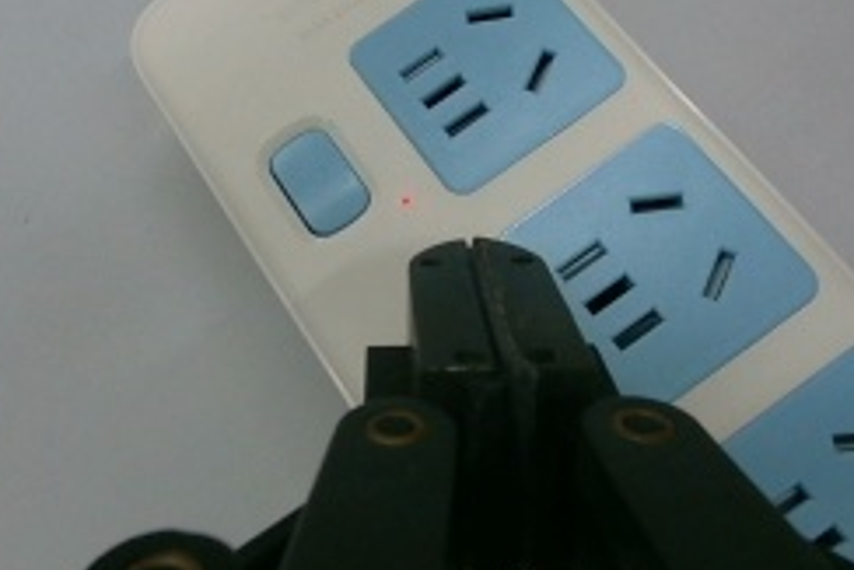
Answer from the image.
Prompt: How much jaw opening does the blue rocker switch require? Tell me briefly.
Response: I'd say 0.012 m.

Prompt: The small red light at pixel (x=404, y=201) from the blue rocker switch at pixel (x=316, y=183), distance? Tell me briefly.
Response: Just about 0.015 m.

